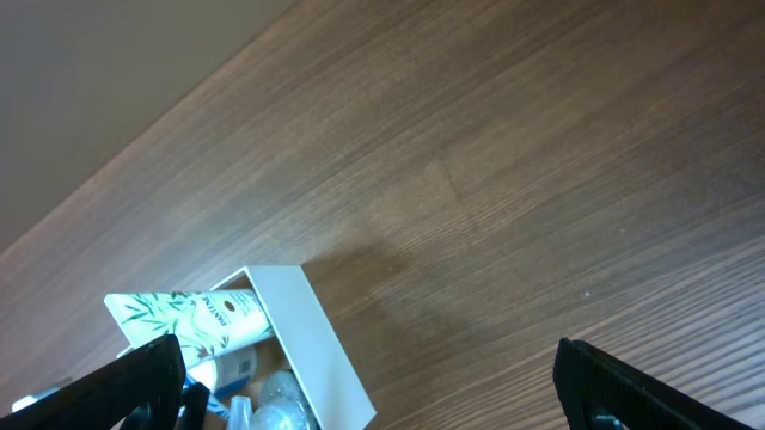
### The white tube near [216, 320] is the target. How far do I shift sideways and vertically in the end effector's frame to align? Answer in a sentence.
The in-plane displacement from the gripper axis to the white tube near [216, 320] amounts to 13.1 cm to the left and 13.6 cm down.

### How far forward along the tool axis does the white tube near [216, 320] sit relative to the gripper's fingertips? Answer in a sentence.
The along-axis distance from the fingertips to the white tube near [216, 320] works out to 17.4 cm.

